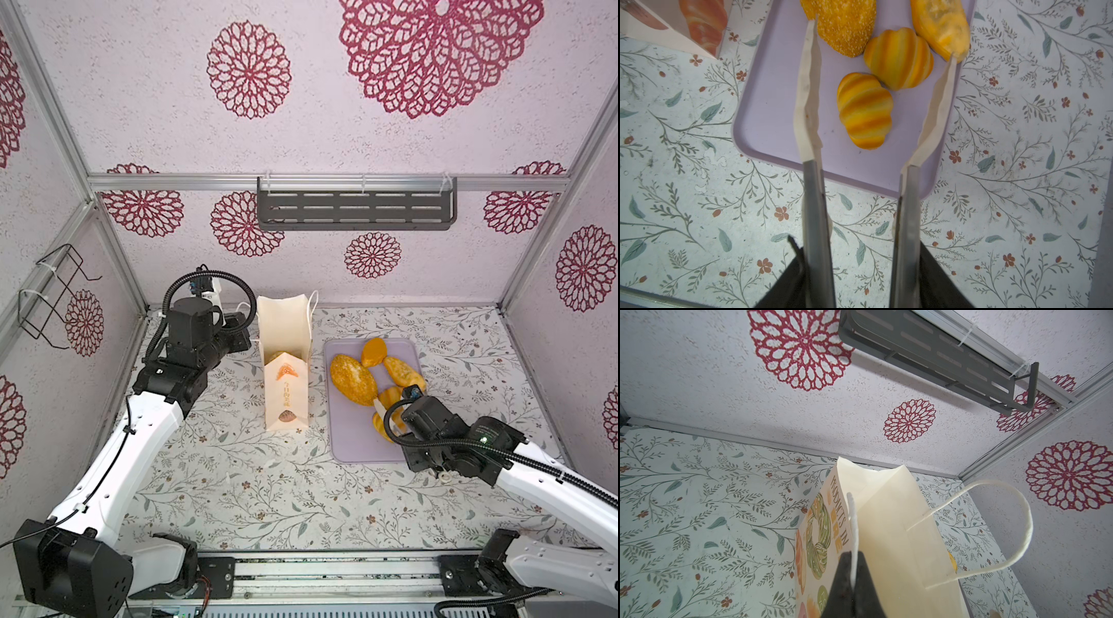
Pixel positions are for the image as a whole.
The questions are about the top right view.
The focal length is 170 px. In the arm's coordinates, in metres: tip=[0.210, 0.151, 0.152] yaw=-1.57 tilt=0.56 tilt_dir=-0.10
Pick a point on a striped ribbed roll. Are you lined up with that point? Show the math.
Striped ribbed roll: pixel (864, 109)
Going straight down, the gripper lands at: (856, 199)
Gap right in the picture ≈ 0.007 m
Gap up in the picture ≈ 0.102 m
Picture right, in the arm's axes = (cos(yaw), sin(yaw)) = (cos(-1.57), sin(-1.57)) = (0.001, -1.000)
Picture up, in the arm's axes = (-sin(yaw), cos(yaw)) = (1.000, 0.001)
Move = gap right * picture right + gap up * picture up = 0.007 * (0.001, -1.000) + 0.102 * (1.000, 0.001) = (0.102, -0.007) m
Goal = tip + move = (0.210, 0.151) + (0.102, -0.007) = (0.312, 0.144) m
Distance to move = sqrt(0.102^2 + (-0.007)^2) = 0.102 m
Lined up (within 0.02 m)? 0.102 >= 0.02, so no
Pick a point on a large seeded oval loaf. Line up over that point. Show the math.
Large seeded oval loaf: pixel (844, 24)
Going straight down, the gripper lands at: (856, 199)
Gap right in the picture ≈ -0.016 m
Gap up in the picture ≈ 0.202 m
Picture right, in the arm's axes = (cos(yaw), sin(yaw)) = (cos(-1.57), sin(-1.57)) = (0.001, -1.000)
Picture up, in the arm's axes = (-sin(yaw), cos(yaw)) = (1.000, 0.001)
Move = gap right * picture right + gap up * picture up = -0.016 * (0.001, -1.000) + 0.202 * (1.000, 0.001) = (0.202, 0.016) m
Goal = tip + move = (0.210, 0.151) + (0.202, 0.016) = (0.412, 0.167) m
Distance to move = sqrt(0.202^2 + 0.016^2) = 0.203 m
Already lined up (within 0.02 m)? 0.203 >= 0.02, so no
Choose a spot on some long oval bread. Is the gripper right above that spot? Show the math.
Long oval bread: pixel (943, 26)
Going straight down, the gripper lands at: (856, 199)
Gap right in the picture ≈ 0.110 m
Gap up in the picture ≈ 0.210 m
Picture right, in the arm's axes = (cos(yaw), sin(yaw)) = (cos(-1.57), sin(-1.57)) = (0.001, -1.000)
Picture up, in the arm's axes = (-sin(yaw), cos(yaw)) = (1.000, 0.001)
Move = gap right * picture right + gap up * picture up = 0.110 * (0.001, -1.000) + 0.210 * (1.000, 0.001) = (0.210, -0.110) m
Goal = tip + move = (0.210, 0.151) + (0.210, -0.110) = (0.420, 0.041) m
Distance to move = sqrt(0.210^2 + (-0.110)^2) = 0.237 m
Lined up (within 0.02 m)? 0.237 >= 0.02, so no
